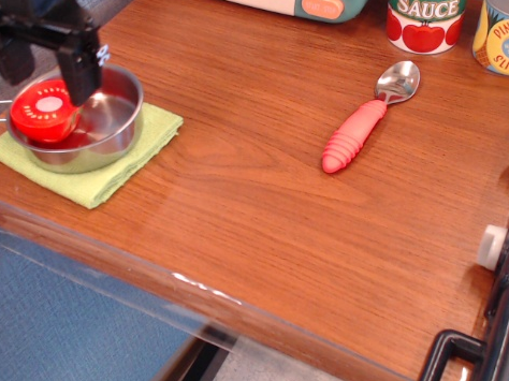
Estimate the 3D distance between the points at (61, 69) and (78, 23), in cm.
3.6
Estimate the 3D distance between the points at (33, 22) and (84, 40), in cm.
3.1
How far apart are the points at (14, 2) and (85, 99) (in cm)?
7.4
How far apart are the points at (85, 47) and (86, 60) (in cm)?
0.9
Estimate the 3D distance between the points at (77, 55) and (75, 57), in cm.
0.2
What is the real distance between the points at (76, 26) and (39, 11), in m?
0.028
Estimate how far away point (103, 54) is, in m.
0.413
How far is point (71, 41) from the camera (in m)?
0.406
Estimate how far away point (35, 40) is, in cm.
42.2
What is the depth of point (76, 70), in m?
0.410
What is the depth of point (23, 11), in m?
0.398
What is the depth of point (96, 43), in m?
0.406
